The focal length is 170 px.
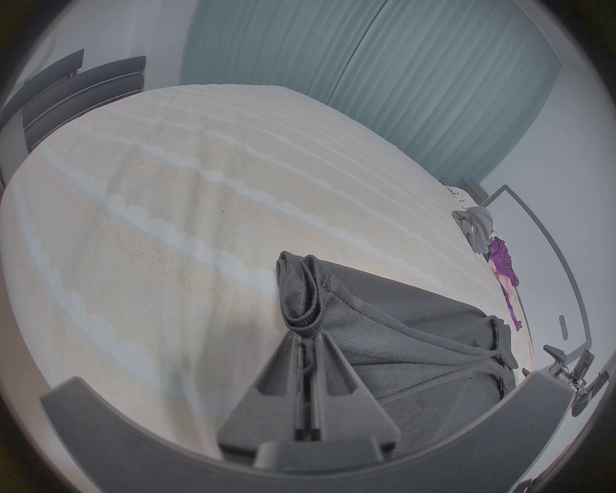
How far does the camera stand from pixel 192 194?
120mm

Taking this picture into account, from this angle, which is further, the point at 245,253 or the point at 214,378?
the point at 245,253

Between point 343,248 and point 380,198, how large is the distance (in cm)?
16.3

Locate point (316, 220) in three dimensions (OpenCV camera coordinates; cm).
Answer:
(1.0, -2.6, 16.3)

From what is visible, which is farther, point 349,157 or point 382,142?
point 382,142

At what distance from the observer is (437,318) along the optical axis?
16.3cm

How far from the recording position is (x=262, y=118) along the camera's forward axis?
0.279 m

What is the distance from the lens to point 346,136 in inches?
17.31

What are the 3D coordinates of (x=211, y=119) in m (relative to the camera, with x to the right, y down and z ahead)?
(-0.156, -0.208, 0.209)

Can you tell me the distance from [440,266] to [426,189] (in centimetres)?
47.4

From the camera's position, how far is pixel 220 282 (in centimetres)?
9.5

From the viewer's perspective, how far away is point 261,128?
247mm

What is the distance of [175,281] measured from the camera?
0.273 feet

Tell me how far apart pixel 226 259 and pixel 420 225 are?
32.7 centimetres

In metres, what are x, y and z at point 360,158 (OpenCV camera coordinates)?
(0.127, -0.210, 0.357)

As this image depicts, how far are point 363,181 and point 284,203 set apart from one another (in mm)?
181

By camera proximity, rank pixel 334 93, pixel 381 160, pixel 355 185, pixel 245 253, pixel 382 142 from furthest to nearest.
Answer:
pixel 334 93
pixel 382 142
pixel 381 160
pixel 355 185
pixel 245 253

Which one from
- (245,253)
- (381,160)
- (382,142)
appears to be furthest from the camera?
(382,142)

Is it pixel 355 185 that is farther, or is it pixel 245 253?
pixel 355 185

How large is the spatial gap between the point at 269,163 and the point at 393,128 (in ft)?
5.031

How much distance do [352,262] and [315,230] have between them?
0.147 ft

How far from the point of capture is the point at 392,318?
134mm

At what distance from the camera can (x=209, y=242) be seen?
4.19 inches
